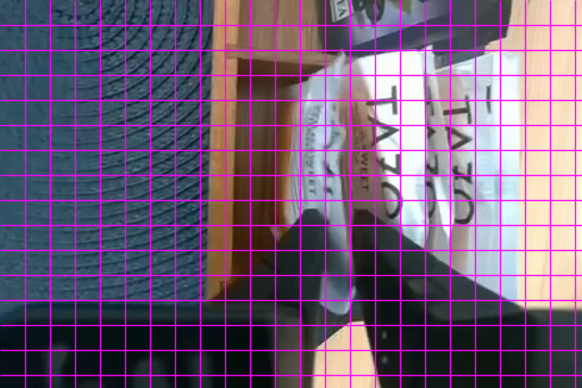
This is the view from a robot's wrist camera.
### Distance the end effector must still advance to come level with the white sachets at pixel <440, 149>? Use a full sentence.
The axial distance from the jaws to the white sachets at pixel <440, 149> is 0.7 cm.

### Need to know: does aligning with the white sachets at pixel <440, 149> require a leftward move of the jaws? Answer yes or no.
No

